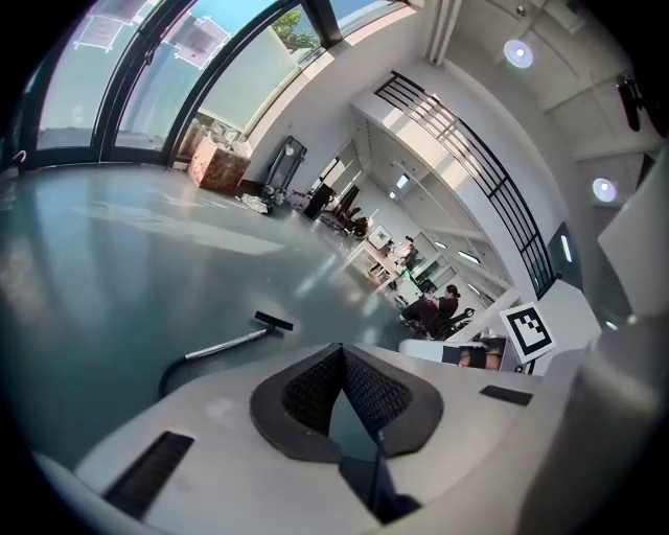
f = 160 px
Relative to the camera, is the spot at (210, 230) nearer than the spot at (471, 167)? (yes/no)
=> yes
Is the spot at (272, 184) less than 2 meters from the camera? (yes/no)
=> no
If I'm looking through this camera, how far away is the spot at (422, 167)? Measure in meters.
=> approximately 3.01 meters
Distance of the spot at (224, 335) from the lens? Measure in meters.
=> approximately 0.72 meters
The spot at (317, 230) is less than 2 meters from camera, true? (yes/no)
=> no
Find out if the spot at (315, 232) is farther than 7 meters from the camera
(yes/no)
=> no
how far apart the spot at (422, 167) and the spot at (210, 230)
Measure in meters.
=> approximately 4.04 meters
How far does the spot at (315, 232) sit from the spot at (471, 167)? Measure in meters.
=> approximately 3.38 meters
